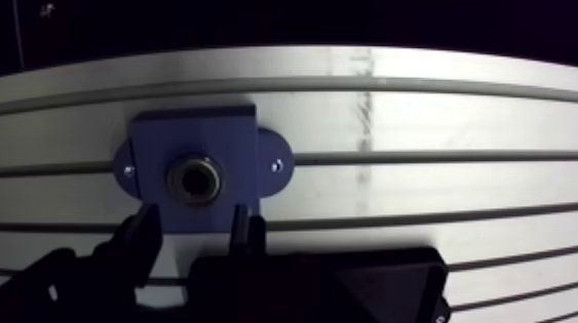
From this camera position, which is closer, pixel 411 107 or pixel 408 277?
pixel 411 107

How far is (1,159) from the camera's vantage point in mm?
241

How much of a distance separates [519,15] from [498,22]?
3.5cm

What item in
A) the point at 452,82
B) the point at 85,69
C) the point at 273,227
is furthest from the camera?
the point at 273,227

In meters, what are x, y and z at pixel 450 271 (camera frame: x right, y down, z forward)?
(0.138, 0.091, 0.305)

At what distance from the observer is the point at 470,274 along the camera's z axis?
0.307 m

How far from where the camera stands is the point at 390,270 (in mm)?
287

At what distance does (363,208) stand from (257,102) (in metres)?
0.105

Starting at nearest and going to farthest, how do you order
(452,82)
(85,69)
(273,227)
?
(85,69) → (452,82) → (273,227)

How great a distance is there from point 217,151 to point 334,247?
0.388 feet

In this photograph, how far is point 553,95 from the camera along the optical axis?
0.254 meters

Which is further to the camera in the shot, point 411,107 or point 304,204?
point 304,204

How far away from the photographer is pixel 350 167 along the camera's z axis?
0.261 metres

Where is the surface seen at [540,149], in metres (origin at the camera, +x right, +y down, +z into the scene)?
(0.198, -0.012, 0.264)

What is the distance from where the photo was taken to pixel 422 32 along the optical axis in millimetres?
233

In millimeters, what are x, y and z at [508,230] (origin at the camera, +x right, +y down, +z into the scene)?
(186, 56, 292)

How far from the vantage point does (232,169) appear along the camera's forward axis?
0.230 metres

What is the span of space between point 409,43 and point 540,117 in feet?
0.407

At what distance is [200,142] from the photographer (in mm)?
223

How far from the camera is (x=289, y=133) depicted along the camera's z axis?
0.249m

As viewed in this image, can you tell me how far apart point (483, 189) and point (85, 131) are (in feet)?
0.951

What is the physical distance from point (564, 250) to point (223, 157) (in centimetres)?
33.4
